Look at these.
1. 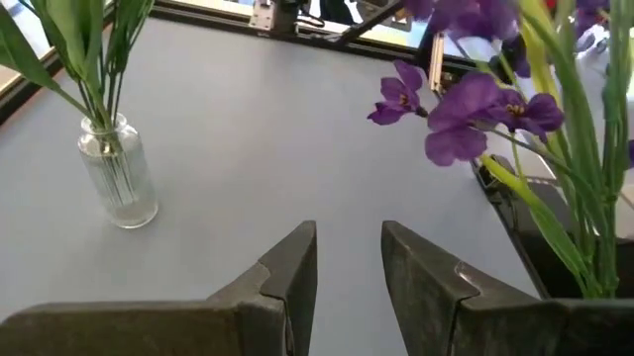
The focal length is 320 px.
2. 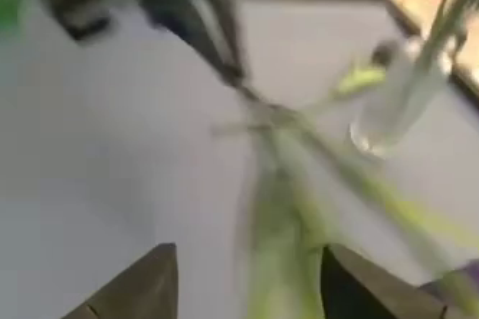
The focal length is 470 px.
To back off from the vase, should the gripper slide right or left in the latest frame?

Left.

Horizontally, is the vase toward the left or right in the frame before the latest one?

Left.

